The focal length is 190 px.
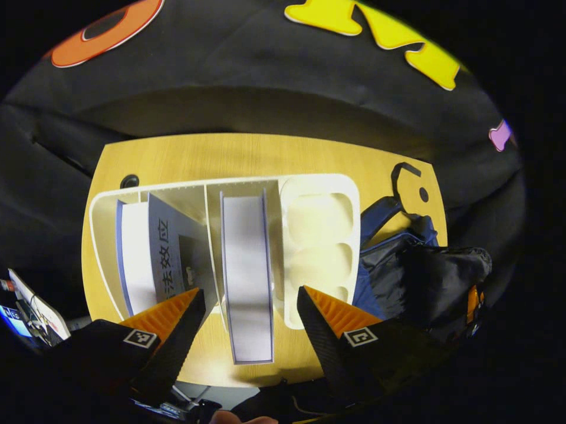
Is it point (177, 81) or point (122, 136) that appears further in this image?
point (122, 136)

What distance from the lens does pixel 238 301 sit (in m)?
0.114

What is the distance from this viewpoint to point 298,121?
1.210 ft

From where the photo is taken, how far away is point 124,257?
0.320 ft

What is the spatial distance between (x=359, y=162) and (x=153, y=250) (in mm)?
510

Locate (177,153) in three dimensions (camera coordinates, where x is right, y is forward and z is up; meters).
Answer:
(-0.237, 0.362, 0.156)

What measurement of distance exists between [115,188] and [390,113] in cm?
66.3

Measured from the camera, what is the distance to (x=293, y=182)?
0.659 ft

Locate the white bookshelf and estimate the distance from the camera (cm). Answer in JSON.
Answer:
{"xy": [227, 188], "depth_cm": 19.5}

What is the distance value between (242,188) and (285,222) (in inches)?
2.47

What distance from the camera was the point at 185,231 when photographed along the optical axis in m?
0.185

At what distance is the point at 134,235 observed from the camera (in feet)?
0.338

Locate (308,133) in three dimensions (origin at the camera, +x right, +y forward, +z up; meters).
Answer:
(0.071, 0.426, 0.220)

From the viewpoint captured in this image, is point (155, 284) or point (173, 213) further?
point (173, 213)

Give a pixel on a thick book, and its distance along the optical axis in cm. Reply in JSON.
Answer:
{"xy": [247, 277], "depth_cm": 11.9}

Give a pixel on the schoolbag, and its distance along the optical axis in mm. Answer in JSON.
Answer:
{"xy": [404, 265], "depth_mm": 369}

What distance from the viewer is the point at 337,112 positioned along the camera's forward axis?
1.079 ft

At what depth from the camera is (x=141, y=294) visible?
0.309 ft

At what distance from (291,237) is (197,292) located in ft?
0.380

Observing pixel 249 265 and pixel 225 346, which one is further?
pixel 225 346
